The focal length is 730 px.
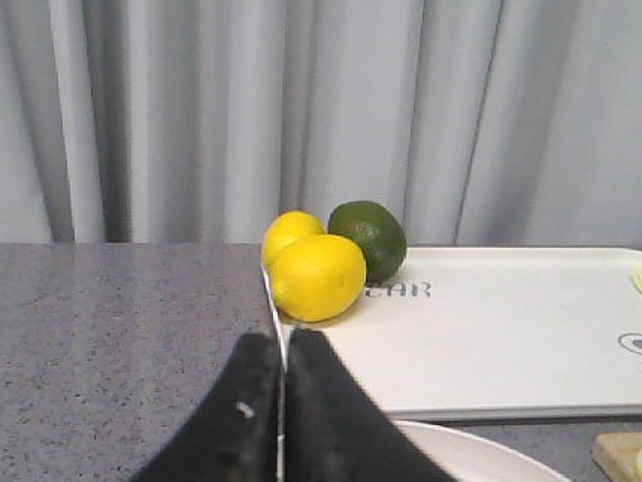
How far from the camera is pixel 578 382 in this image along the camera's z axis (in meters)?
0.50

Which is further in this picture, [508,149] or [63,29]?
[508,149]

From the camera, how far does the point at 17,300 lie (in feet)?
1.88

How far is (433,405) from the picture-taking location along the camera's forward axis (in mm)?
464

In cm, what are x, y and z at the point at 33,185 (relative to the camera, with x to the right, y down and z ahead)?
(-27.4, -5.3, 68.5)

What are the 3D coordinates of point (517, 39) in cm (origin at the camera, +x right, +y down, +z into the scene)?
(18.5, -19.1, 69.9)

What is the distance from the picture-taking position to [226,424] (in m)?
0.09

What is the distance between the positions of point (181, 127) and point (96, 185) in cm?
10.1

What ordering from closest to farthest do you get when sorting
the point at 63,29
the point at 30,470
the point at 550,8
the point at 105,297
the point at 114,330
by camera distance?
the point at 30,470 < the point at 114,330 < the point at 105,297 < the point at 63,29 < the point at 550,8

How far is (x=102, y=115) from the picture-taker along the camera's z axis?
2.273ft

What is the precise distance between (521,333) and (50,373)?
34.0cm

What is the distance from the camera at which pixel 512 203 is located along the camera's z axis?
0.80 metres

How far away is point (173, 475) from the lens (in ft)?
0.25

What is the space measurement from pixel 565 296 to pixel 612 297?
40mm

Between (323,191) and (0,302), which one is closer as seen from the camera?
(0,302)

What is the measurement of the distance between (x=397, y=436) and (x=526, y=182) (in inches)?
29.81

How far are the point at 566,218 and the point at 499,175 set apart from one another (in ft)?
0.40

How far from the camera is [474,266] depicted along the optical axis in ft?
2.25

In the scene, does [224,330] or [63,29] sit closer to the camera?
[224,330]

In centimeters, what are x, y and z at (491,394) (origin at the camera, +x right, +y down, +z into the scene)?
(10.8, 9.8, 48.0)

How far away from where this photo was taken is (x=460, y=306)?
0.60 m

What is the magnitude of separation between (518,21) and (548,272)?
23.5 centimetres

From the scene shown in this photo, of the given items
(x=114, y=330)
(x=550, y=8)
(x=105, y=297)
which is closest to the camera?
(x=114, y=330)
